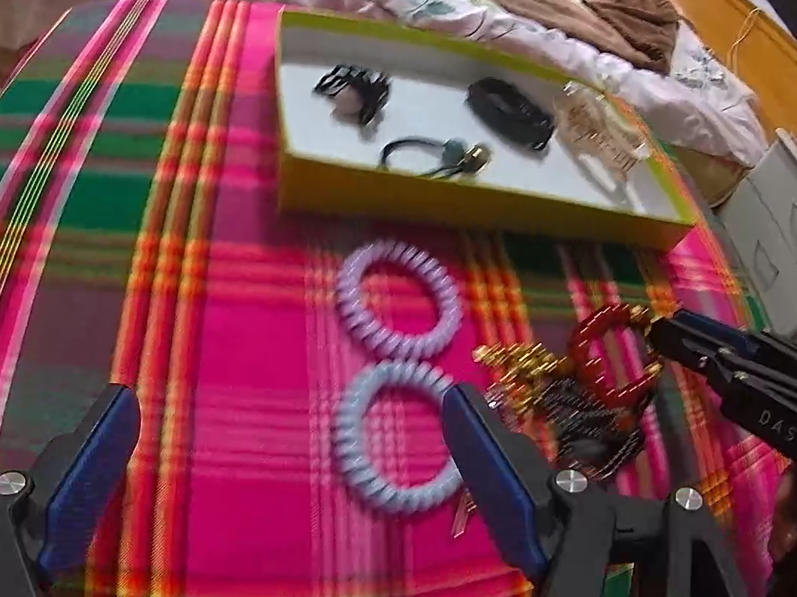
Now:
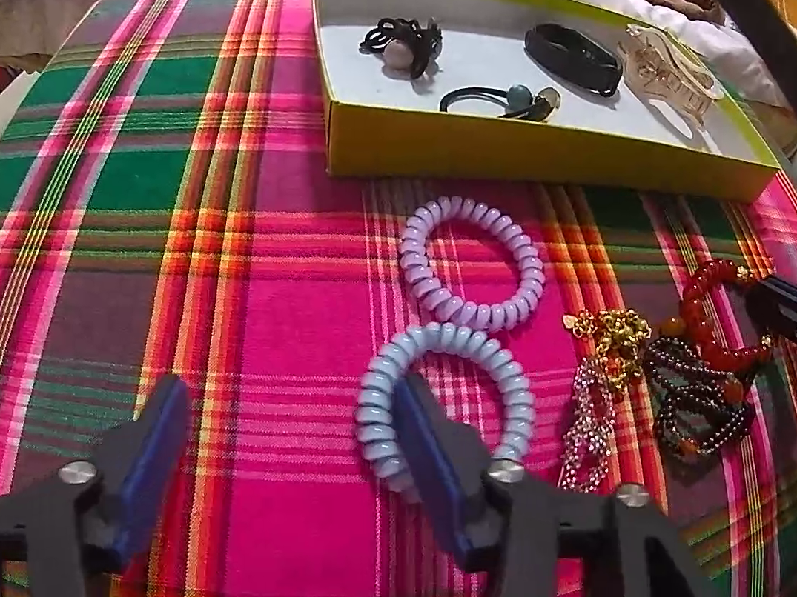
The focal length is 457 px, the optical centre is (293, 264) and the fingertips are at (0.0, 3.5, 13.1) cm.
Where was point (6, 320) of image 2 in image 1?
out of view
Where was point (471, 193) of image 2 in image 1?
[403, 236]
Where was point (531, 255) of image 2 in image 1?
[452, 294]
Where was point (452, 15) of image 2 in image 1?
[403, 61]
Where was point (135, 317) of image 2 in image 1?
[104, 330]
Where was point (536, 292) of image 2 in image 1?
[453, 326]
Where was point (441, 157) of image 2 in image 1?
[379, 203]
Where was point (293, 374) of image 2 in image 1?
[242, 386]
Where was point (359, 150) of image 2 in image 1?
[307, 194]
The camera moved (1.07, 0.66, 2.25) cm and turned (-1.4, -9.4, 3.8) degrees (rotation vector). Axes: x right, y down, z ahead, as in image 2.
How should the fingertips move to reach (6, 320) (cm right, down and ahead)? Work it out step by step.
Match in image 1: out of view, so can't triangulate
Depth by eye ≈ 13.9 cm
Right of the camera ≈ -10.3 cm
Down from the camera ≈ 2.0 cm
Offset = (right, down, depth) - fingertips = (-10.3, 2.0, 13.9) - (0.0, 3.5, 13.1) = (-10.3, -1.5, 0.8) cm
Between the fingers? no
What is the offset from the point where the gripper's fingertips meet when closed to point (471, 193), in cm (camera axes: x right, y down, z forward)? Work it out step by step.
Match in image 1: (403, 236)
Lens distortion: too large to triangulate
Depth by eye ≈ 17.0 cm
Right of the camera ≈ 7.0 cm
Down from the camera ≈ -2.8 cm
Offset = (right, down, depth) - fingertips = (7.0, -2.8, 17.0) - (0.0, 3.5, 13.1) = (7.0, -6.3, 3.9) cm
Between the fingers? no
